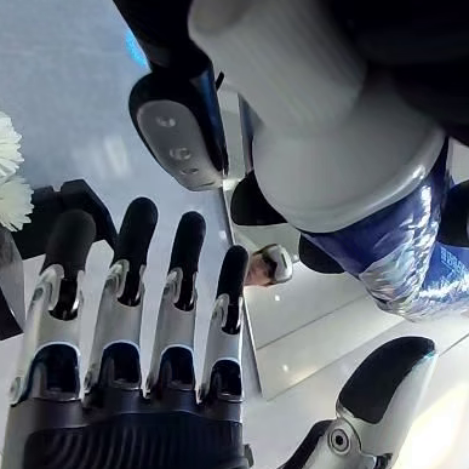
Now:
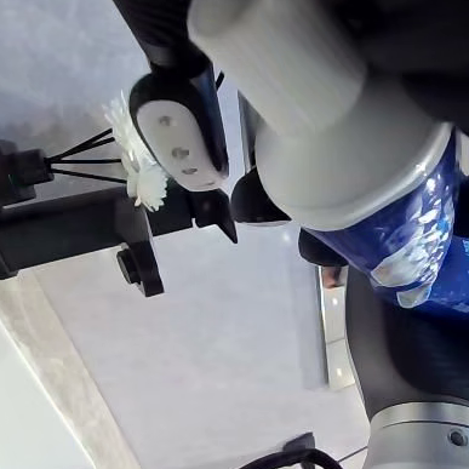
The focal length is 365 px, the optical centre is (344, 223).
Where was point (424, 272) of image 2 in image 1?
moved
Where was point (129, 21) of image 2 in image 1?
on the gripper
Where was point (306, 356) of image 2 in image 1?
hidden
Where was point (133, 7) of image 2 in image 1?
on the gripper
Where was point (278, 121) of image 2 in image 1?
on the gripper
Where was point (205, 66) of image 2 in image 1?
on the gripper
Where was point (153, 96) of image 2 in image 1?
on the gripper
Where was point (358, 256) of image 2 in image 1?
on the gripper
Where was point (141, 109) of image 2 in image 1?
on the gripper
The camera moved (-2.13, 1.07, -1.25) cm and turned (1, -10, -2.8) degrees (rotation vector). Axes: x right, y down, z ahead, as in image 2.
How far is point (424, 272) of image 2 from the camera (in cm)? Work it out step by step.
In image 1: it moved, so can't triangulate
Depth by eye: about 10.0 cm
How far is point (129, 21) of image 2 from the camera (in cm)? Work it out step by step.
In image 1: it moves with the camera, so can't triangulate
Depth by eye: about 7.2 cm
